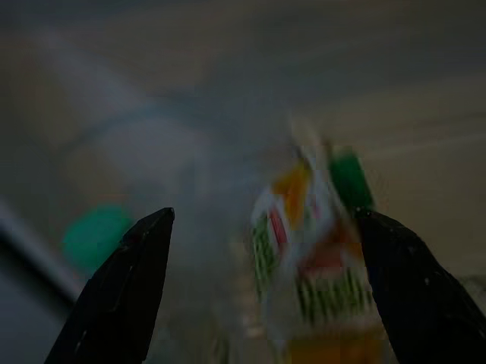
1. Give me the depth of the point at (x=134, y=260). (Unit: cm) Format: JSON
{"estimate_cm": 7.5}
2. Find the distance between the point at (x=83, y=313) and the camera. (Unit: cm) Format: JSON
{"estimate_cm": 6.6}
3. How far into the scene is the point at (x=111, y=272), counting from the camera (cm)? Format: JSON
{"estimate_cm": 7.4}
